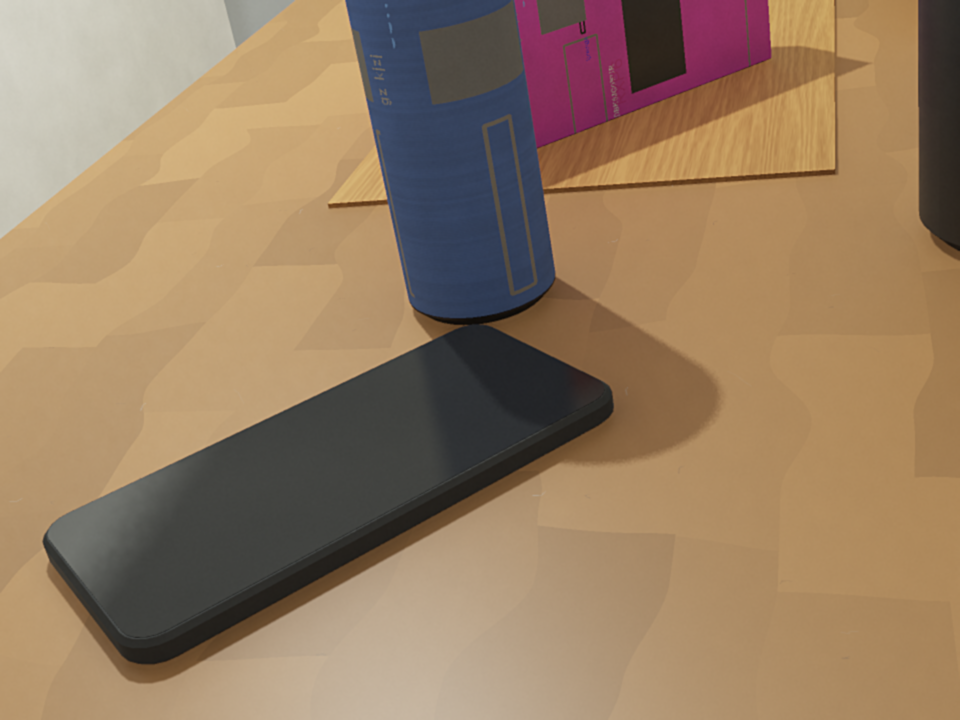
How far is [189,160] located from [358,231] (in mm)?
163

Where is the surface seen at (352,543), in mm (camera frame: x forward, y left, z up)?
(334, 33, -47)

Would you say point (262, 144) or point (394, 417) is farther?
point (262, 144)

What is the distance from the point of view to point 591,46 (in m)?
0.580

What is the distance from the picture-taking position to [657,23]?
595mm

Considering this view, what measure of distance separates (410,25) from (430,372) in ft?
0.347

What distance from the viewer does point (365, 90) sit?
42.0 cm

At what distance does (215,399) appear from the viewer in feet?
1.407

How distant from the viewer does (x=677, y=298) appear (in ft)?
1.436

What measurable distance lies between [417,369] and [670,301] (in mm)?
92

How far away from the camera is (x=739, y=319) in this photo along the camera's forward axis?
16.45 inches

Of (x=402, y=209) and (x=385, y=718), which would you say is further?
(x=402, y=209)

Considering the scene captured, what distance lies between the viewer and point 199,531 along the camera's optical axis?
347 millimetres

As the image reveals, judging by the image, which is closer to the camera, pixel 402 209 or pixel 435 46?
pixel 435 46

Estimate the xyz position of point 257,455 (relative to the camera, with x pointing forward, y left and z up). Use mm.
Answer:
(377, 64, -28)

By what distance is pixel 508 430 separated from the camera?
36.6cm

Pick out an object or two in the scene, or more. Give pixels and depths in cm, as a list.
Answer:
- phone [315, 487]: 35.7 cm

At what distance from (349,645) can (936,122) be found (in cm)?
25.1
